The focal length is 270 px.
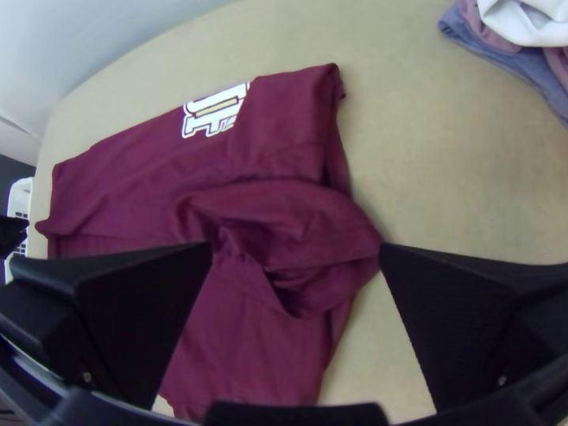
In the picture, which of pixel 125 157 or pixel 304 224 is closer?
pixel 304 224

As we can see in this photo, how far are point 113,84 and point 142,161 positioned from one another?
244mm

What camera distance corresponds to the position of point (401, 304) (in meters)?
0.089

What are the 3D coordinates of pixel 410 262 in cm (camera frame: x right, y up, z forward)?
(4.1, -1.7, 8.2)

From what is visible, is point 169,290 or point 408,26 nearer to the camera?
point 169,290

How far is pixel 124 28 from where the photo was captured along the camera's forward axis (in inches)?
14.49

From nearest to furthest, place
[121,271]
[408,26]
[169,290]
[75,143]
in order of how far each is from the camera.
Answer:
1. [121,271]
2. [169,290]
3. [408,26]
4. [75,143]

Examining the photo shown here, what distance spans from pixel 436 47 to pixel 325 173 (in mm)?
177

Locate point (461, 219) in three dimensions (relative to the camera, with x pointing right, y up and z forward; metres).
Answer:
(0.140, -0.009, 0.181)

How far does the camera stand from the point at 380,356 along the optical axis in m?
0.190

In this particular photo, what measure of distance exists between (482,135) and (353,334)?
20.0 cm

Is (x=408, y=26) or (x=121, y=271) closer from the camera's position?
(x=121, y=271)

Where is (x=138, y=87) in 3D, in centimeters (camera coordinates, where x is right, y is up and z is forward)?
(-24.0, 19.5, 35.9)

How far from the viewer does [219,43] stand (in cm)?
30.5

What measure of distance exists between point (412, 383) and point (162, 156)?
347 mm

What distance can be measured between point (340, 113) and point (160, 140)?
0.219m

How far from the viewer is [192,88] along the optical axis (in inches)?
12.03

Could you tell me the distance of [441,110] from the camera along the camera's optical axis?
19.6cm

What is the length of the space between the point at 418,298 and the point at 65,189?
57.4 cm

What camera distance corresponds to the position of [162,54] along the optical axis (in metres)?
0.351

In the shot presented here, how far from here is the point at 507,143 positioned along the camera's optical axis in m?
0.170

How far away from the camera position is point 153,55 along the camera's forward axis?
362mm

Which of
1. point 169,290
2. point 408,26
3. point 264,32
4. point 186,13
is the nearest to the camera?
point 169,290
